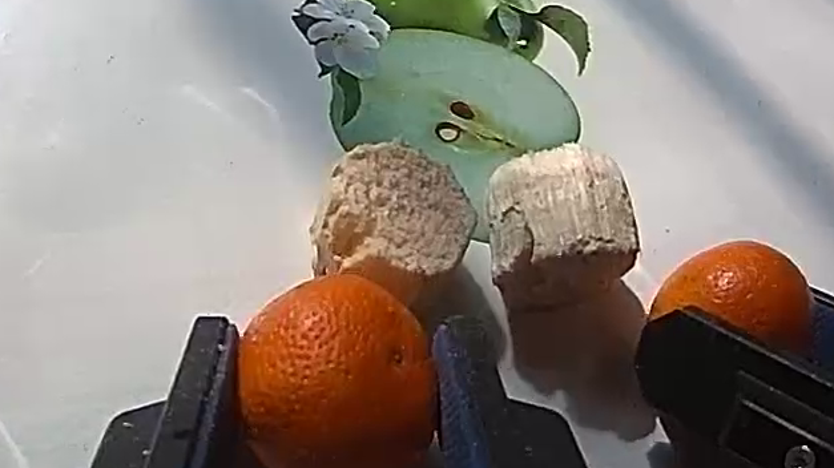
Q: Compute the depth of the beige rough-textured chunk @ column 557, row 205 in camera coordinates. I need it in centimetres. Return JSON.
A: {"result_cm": 13.5}
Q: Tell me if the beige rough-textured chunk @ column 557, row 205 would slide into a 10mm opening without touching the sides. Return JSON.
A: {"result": false}
